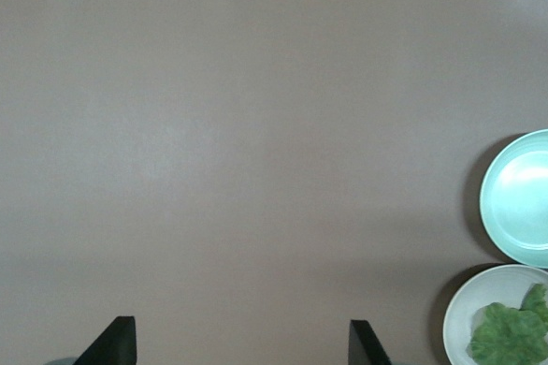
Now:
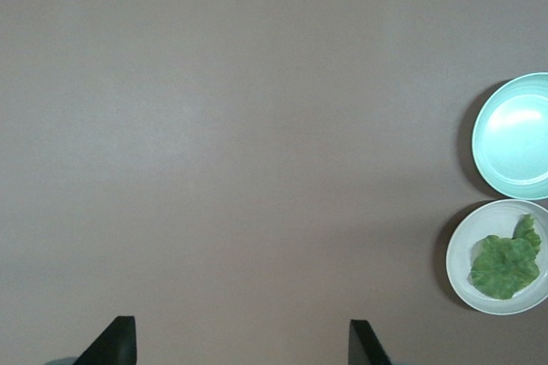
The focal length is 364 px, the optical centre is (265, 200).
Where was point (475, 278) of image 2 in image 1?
[475, 350]
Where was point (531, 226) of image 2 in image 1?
[542, 298]
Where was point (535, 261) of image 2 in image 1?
[545, 338]
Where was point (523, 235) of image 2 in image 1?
[532, 307]
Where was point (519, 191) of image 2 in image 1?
[530, 256]
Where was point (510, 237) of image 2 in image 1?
[517, 307]
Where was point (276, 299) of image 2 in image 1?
[248, 350]
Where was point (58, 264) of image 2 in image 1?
[10, 286]
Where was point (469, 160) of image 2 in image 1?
[476, 216]
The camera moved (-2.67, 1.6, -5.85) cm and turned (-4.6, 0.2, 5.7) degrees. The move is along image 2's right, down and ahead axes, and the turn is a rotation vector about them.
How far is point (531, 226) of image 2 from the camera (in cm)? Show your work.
Same point in image 1: (542, 298)
Lens distortion: small
With the camera's turn undone = (542, 298) rotated by (4.6, -0.2, -5.7) degrees = (543, 240)
Parallax in y = 240 - 226 = 14 px
Pixels from centre = 240 - 200 = 40 px
Depth = (focal length * move down - pixels from centre * move ahead) / parallax = (364 * 1.6 - 40 * (-5.85)) / 14 = (582.4 - (-234)) / 14 = 816.4 / 14 = 58.3 cm
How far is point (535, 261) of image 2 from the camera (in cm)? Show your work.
Same point in image 1: (545, 338)
Lens distortion: small
With the camera's turn undone = (545, 338) rotated by (4.6, -0.2, -5.7) degrees = (547, 278)
Parallax in y = 278 - 261 = 17 px
Pixels from centre = 278 - 200 = 78 px
Depth = (focal length * move down - pixels from centre * move ahead) / parallax = (364 * 1.6 - 78 * (-5.85)) / 17 = (582.4 - (-456.3)) / 17 = 1038.7 / 17 = 61.1 cm
